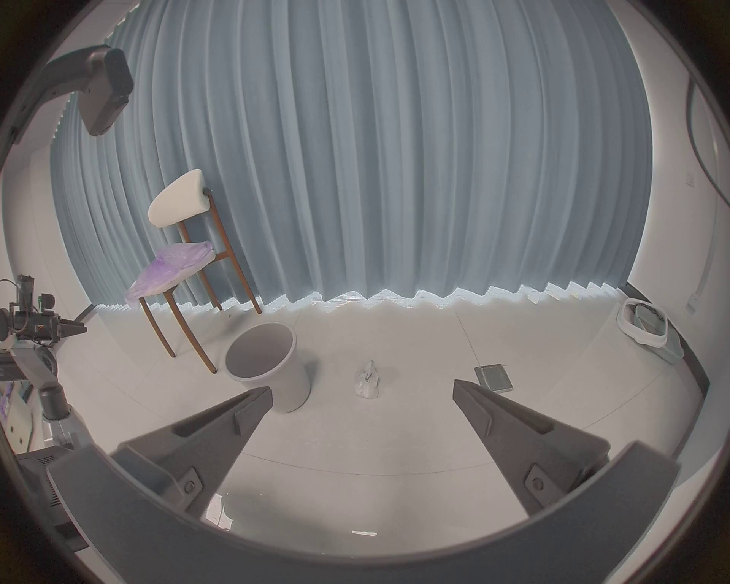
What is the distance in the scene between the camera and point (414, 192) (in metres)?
0.734

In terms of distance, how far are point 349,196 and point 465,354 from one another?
2.596 feet

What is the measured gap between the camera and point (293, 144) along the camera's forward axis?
642 millimetres

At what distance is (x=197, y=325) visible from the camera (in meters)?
0.860

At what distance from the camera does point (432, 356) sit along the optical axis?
2.344 ft

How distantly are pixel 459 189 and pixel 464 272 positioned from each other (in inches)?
16.45

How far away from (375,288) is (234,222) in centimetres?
76.4

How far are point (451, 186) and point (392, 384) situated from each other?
80.0 cm

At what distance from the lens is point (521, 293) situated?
1.025 m

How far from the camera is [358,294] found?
3.498ft

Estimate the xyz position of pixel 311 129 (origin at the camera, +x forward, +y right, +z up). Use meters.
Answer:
(0.624, -0.206, 0.635)

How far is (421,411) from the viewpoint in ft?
1.760

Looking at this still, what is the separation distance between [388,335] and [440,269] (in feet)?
1.381

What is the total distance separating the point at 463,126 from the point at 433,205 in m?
0.351

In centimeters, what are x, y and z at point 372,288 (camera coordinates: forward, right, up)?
(100.9, 3.9, 2.0)

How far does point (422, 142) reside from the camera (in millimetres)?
632

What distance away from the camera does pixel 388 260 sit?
91.6 cm

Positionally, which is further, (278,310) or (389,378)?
(278,310)

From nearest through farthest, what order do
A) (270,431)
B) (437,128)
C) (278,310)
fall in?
1. (270,431)
2. (437,128)
3. (278,310)

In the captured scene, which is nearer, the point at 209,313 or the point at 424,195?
the point at 424,195

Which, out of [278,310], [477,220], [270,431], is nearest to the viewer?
[270,431]

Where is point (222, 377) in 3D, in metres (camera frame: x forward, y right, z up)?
(0.619, -0.545, -0.328)
